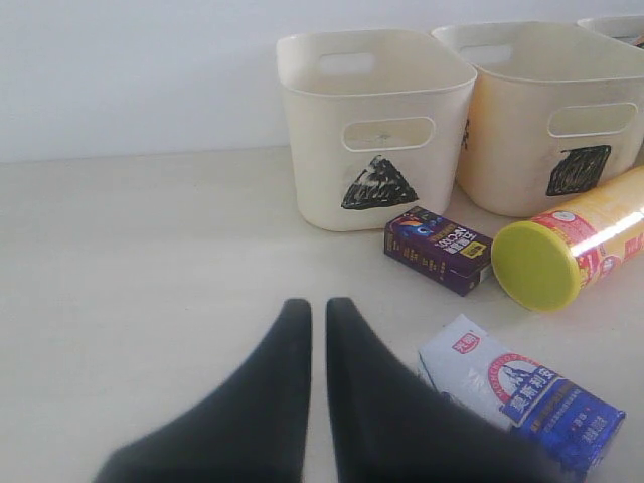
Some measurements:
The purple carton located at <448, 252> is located 29.6 cm from the end effector's fingertips.
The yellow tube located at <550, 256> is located 27.1 cm from the end effector's fingertips.
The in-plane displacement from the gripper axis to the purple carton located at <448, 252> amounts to 10.1 cm to the right and 9.2 cm down.
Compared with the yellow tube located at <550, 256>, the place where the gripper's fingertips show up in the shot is lower.
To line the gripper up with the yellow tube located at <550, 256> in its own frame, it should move 15.6 cm to the right and 7.1 cm down.
